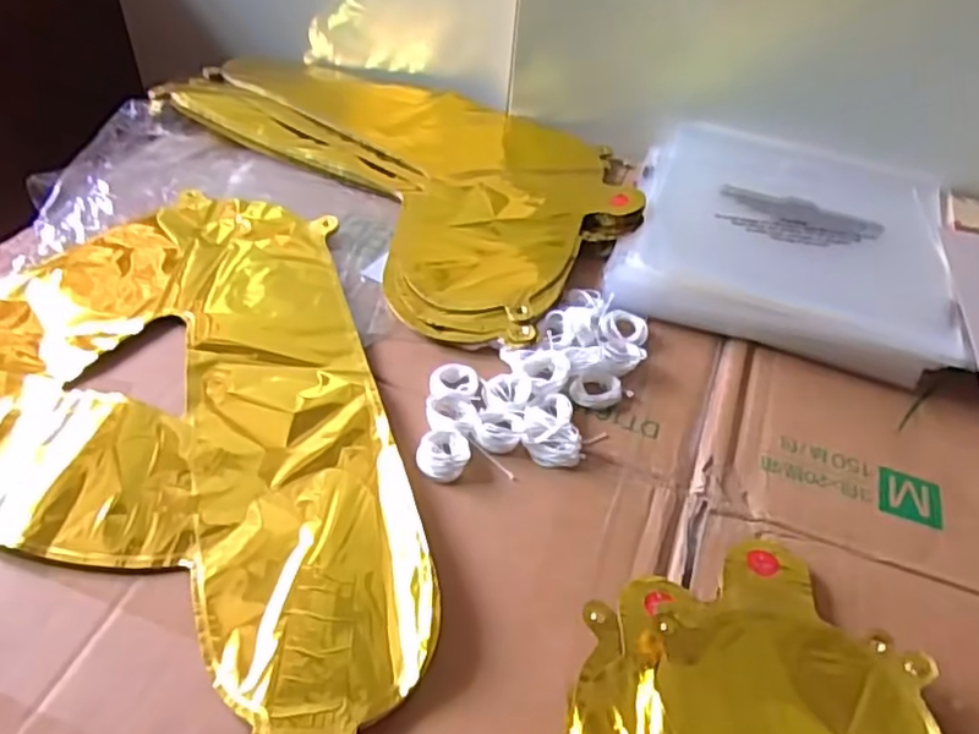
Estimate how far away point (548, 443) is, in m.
0.416
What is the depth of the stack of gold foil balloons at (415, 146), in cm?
61.4
